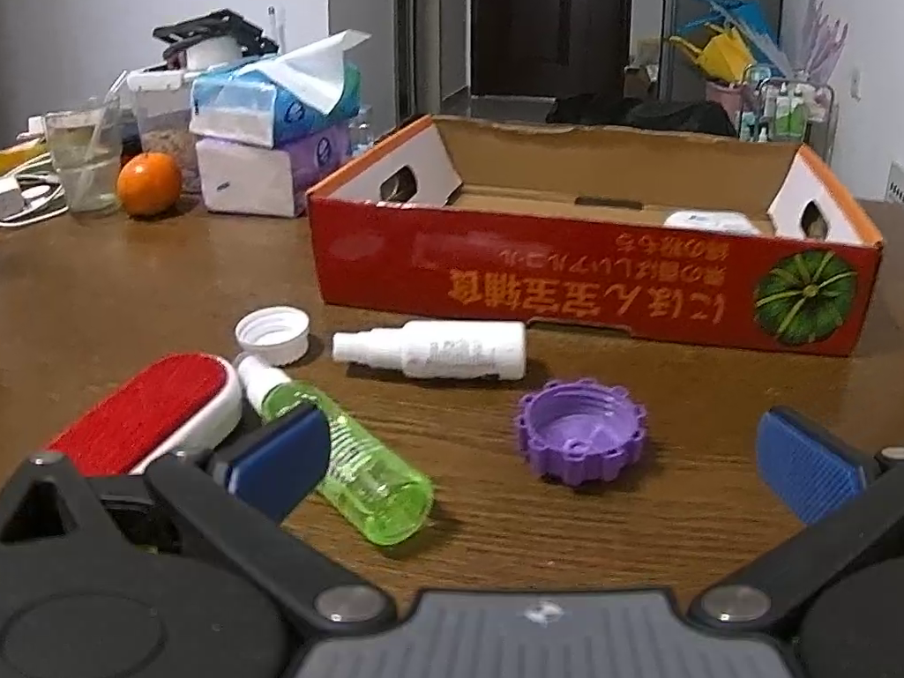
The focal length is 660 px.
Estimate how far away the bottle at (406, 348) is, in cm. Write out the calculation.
Actual span ≈ 9.7 cm
Edge pixels: (332, 348), (525, 350)
Span in the image = √((525 - 332)² + (350 - 348)²) = 193 px
Distance from the camera = focal length · actual span / span in the image = 660 · 9.7 / 193 = 33.2 cm
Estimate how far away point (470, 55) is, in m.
4.70
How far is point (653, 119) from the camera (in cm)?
158.8
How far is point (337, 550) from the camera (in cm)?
21.8
